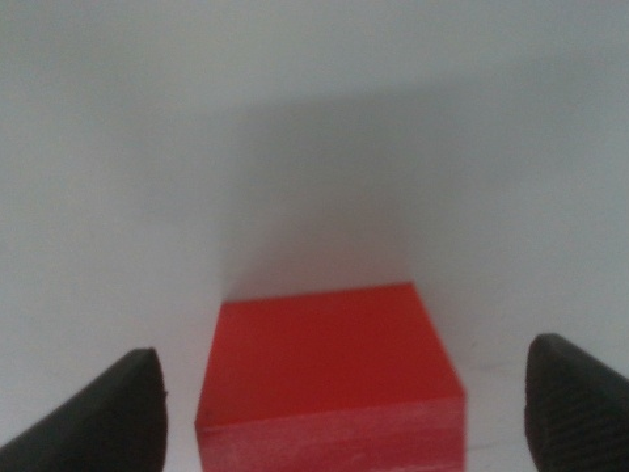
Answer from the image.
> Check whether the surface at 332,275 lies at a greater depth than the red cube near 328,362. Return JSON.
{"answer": true}
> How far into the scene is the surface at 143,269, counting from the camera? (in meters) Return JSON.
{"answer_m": 0.141}
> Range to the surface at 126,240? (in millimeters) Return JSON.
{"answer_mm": 138}
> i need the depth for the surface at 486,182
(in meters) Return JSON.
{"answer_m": 0.149}
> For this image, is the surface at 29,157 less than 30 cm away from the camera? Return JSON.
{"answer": true}
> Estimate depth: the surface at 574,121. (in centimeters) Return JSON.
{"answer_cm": 14.6}
